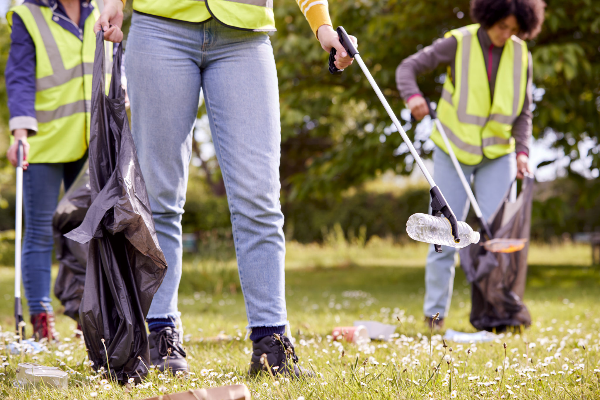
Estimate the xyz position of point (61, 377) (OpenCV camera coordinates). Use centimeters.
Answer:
(-79, 59, 350)

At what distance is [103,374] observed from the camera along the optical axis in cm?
355

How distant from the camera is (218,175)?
1719 cm

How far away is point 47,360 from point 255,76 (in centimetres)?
147

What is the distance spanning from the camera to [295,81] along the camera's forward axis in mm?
15008

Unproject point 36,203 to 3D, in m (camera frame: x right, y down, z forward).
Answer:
(-1.47, 0.02, 5.89)

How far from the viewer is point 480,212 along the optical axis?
20.2ft

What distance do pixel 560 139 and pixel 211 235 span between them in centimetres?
480

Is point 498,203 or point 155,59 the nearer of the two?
point 155,59

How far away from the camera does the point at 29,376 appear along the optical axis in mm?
3520

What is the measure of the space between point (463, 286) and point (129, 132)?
11.3 m

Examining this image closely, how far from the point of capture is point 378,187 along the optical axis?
32.6m

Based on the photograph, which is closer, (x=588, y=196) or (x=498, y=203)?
(x=498, y=203)

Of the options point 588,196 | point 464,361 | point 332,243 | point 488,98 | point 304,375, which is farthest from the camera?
point 332,243

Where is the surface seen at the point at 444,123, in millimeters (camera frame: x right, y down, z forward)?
(924, -490, 6793)

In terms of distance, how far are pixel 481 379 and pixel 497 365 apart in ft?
1.86

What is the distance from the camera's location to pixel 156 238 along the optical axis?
346cm

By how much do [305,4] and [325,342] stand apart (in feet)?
6.34

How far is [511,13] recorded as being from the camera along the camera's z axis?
251 inches

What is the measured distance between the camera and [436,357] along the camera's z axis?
14.6 feet

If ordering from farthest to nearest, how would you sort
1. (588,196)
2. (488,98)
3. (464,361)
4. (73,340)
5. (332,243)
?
(332,243) → (588,196) → (488,98) → (73,340) → (464,361)

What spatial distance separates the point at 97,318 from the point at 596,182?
10.5 metres

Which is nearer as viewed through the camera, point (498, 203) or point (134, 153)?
point (134, 153)
